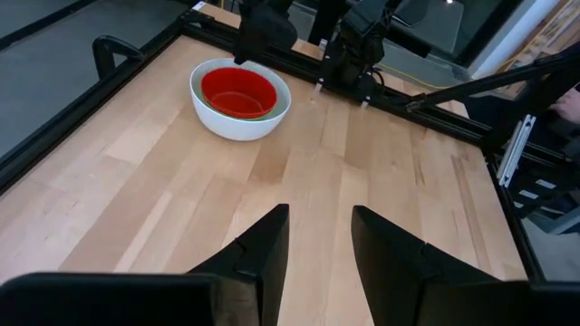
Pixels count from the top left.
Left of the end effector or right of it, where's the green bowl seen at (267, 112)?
Easy: left.

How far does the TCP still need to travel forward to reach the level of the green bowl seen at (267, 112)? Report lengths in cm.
That'd be 37.4 cm.

